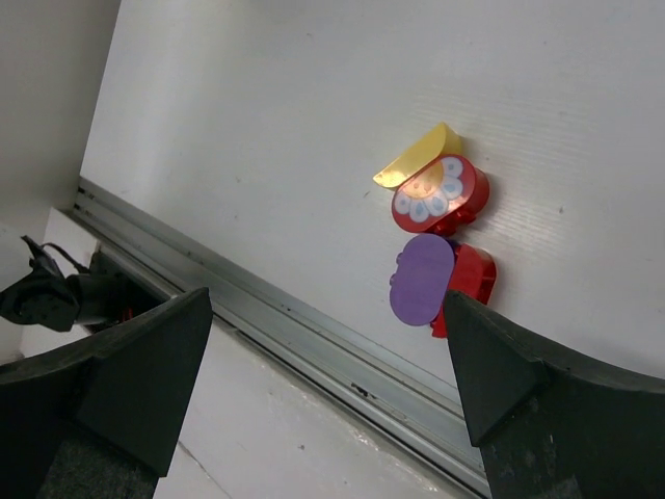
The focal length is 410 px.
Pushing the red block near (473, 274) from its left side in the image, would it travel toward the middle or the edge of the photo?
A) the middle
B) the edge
B
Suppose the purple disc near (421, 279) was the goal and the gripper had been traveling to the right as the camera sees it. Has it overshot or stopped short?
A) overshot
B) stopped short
B
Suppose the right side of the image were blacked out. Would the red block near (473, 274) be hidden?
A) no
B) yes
B
